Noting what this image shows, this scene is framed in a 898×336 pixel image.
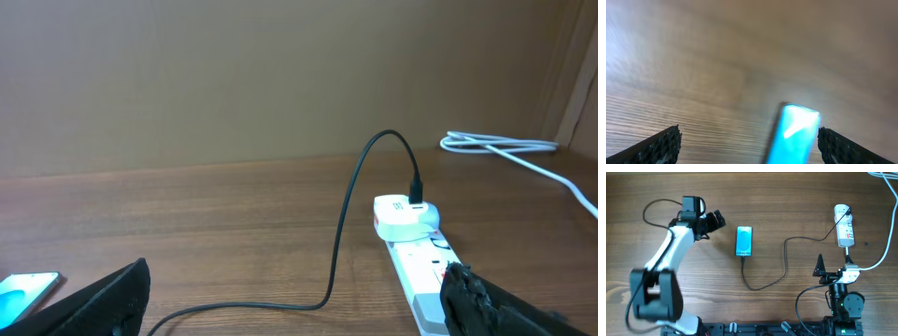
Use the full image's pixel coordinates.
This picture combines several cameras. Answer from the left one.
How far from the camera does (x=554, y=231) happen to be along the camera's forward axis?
37.9cm

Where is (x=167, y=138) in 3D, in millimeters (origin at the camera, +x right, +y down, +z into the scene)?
(-264, -58, 617)

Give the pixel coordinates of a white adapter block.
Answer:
[403,214]

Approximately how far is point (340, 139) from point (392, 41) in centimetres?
20.8

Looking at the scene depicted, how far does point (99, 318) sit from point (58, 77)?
658mm

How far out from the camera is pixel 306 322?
0.285 m

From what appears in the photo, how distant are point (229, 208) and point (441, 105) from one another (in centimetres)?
46.1

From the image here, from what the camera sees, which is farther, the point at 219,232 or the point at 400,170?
the point at 400,170

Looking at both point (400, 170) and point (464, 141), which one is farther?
point (464, 141)

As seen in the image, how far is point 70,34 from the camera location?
0.526 meters

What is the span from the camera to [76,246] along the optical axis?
410 mm

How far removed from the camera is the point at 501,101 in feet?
1.995

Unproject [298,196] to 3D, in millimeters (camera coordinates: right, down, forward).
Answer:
(4, 48, 496)

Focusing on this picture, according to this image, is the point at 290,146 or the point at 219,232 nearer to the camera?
the point at 219,232

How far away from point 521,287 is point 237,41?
1.765 ft

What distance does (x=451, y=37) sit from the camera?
0.554 meters

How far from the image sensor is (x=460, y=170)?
0.541 meters

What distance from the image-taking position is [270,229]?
41.9cm
